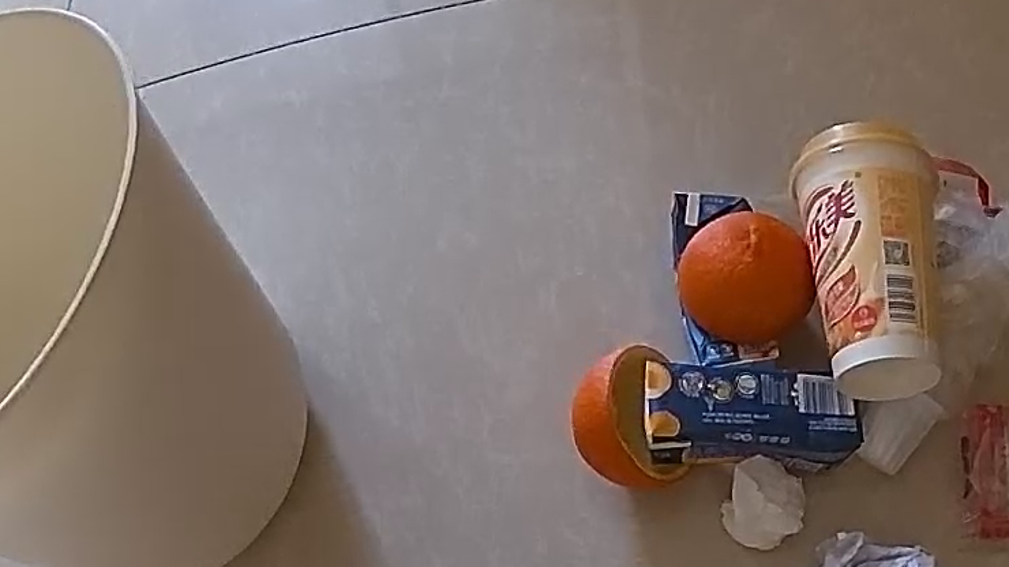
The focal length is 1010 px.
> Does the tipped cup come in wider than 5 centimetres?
Yep.
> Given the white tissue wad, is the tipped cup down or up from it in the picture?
Up.
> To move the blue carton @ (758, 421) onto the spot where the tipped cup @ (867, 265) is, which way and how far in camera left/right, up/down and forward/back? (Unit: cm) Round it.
Right by 5 centimetres / up by 8 centimetres / back by 2 centimetres.
